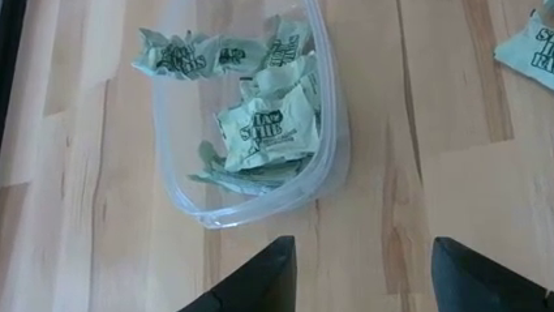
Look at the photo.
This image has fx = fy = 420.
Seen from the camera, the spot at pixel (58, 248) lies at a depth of 12.3 in.
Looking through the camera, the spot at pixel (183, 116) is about 11.3 in away.
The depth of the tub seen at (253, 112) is 7.9 in.
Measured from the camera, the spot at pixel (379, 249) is 7.7 in away.
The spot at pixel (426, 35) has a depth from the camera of 8.5 in.
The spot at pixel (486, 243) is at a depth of 6.7 in.
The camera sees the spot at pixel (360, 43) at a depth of 9.2 in.
